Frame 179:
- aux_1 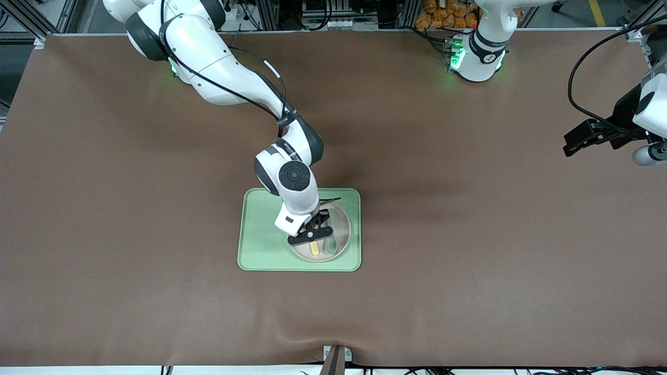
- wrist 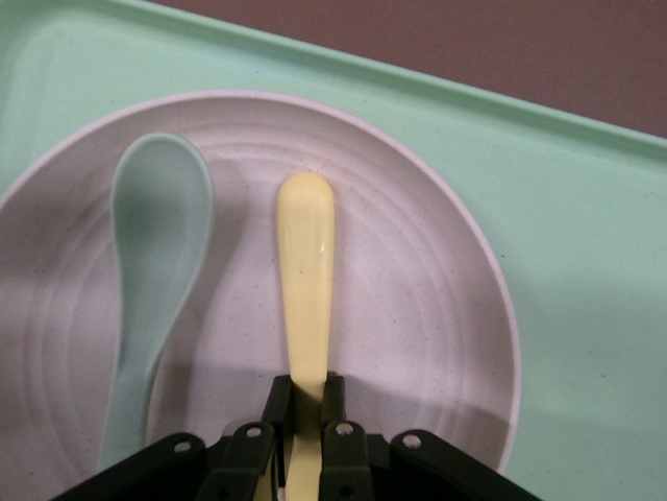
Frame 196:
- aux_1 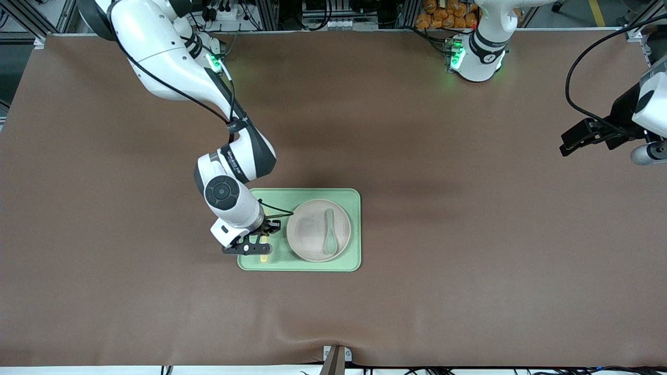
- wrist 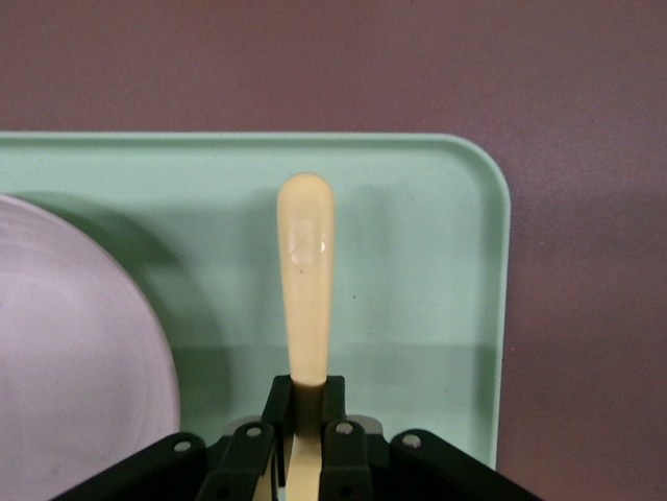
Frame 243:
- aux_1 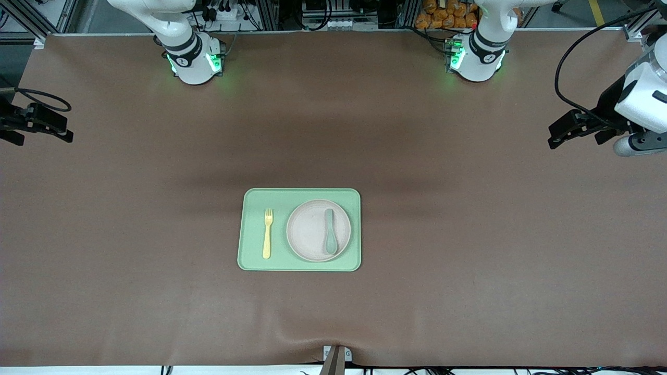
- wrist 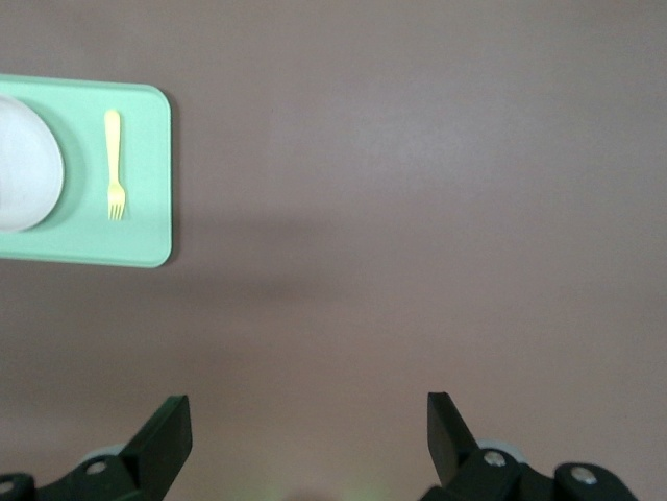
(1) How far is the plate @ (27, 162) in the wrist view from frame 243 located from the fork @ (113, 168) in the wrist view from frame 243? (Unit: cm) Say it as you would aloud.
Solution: thirteen centimetres
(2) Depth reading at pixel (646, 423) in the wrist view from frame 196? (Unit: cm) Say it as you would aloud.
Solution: twenty centimetres
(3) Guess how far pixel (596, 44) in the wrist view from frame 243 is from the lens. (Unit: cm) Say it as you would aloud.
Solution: fifty-six centimetres
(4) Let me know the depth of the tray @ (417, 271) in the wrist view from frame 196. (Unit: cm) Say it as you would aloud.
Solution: twenty centimetres
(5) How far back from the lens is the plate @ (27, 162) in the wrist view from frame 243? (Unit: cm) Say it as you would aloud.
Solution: sixty centimetres
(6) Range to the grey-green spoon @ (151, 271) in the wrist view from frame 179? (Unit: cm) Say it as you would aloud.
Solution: fifteen centimetres
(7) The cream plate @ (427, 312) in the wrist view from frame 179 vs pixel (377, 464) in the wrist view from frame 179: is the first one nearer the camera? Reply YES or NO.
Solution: NO
